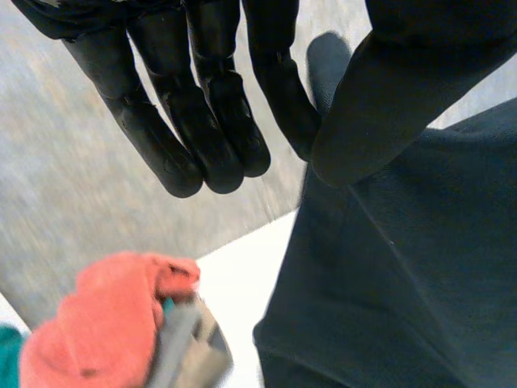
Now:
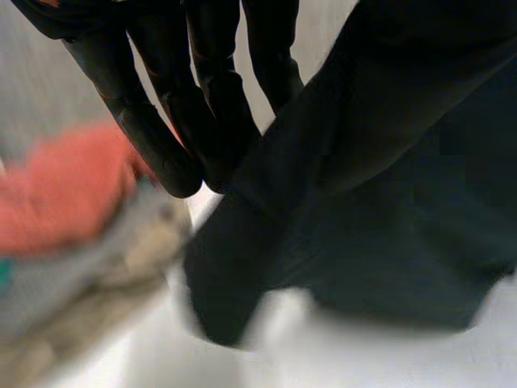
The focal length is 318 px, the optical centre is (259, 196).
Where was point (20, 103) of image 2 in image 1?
[20, 241]
